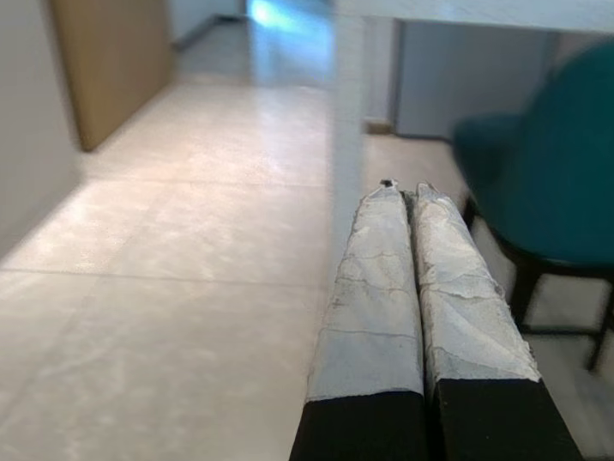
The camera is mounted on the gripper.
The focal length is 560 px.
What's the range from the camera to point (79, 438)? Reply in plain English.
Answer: Looks like 1.17 m.
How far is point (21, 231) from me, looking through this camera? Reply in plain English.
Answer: The camera is 1.79 m from point (21, 231).
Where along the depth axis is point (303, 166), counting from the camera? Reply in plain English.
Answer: I'd estimate 2.30 m.
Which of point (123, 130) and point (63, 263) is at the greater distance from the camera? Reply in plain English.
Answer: My answer is point (123, 130).
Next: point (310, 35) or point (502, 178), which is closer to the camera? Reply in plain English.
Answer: Point (502, 178) sits closer.
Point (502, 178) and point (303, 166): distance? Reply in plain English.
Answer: Best guess: 1.62 m.
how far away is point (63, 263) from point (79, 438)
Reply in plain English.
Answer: Looks like 0.68 m.
